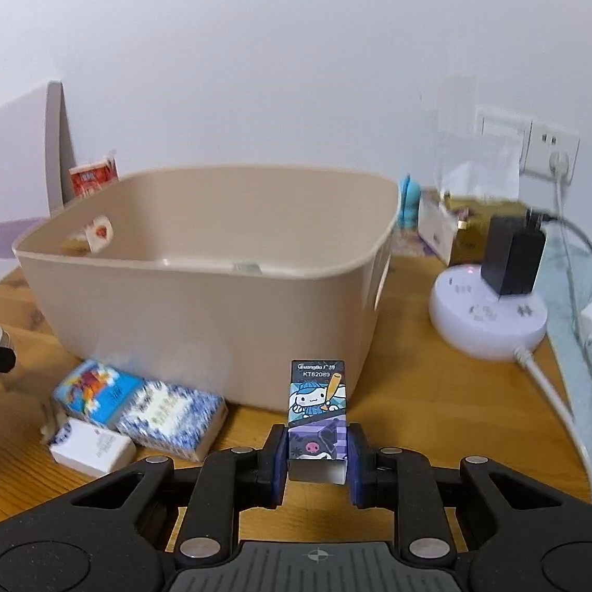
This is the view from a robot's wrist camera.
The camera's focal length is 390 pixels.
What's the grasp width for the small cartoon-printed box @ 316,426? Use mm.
20 mm
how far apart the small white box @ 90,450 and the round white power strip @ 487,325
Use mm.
305 mm
